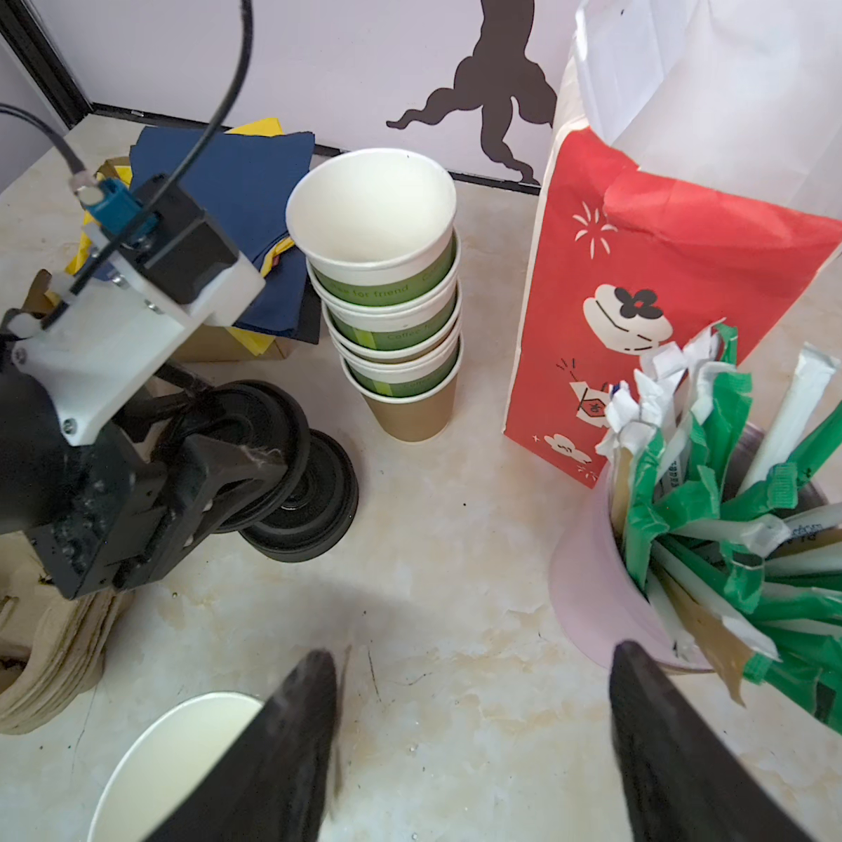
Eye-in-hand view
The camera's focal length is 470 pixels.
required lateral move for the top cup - Left
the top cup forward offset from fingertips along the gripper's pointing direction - 23 cm
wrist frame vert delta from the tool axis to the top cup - Up: 6 cm
